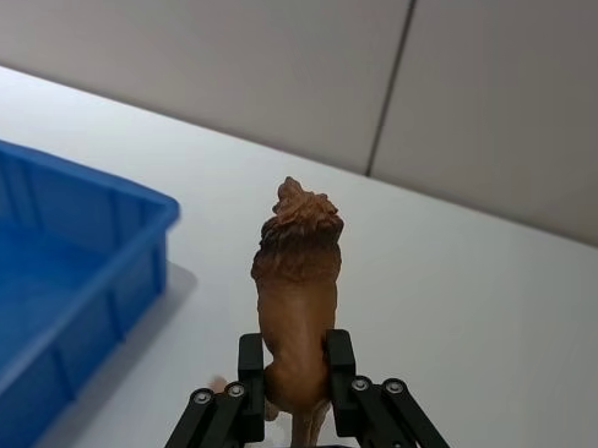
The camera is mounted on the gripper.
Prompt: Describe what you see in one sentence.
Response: A black gripper is holding a brown animal figurine above a white surface, with a blue plastic bin on the left.

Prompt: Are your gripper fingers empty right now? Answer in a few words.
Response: No, they aren't.

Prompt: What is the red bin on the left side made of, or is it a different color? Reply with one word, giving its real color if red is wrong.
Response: Blue

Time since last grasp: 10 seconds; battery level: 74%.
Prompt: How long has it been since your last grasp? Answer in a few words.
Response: 10 seconds

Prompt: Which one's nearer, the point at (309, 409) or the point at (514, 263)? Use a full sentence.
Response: Between the point at (514, 263) and the point at (309, 409), the nearer to the camera turns out to be the point at (309, 409).

